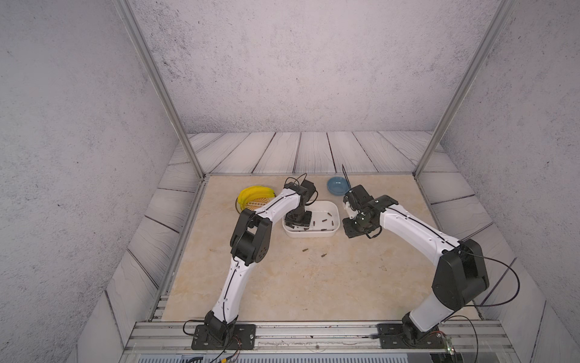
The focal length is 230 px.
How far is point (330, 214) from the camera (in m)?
1.055
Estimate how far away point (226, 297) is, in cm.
63.1
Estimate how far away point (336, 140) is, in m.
1.119
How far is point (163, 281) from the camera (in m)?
0.919
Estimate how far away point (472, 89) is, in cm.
88.0
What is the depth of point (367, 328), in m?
0.775
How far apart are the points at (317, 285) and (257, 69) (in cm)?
85.0
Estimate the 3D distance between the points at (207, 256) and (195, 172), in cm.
50.1
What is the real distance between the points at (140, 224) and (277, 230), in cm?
51.1
